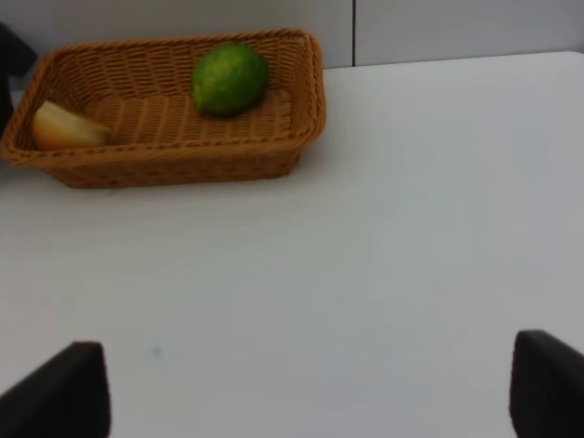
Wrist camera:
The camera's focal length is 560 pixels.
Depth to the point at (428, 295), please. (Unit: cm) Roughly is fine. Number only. 44
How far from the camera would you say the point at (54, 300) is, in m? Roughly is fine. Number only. 0.46
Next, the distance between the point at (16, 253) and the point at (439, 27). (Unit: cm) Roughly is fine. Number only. 52
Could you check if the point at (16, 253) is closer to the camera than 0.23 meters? no
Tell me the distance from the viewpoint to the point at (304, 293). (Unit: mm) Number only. 450
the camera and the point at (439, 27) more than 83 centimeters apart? no
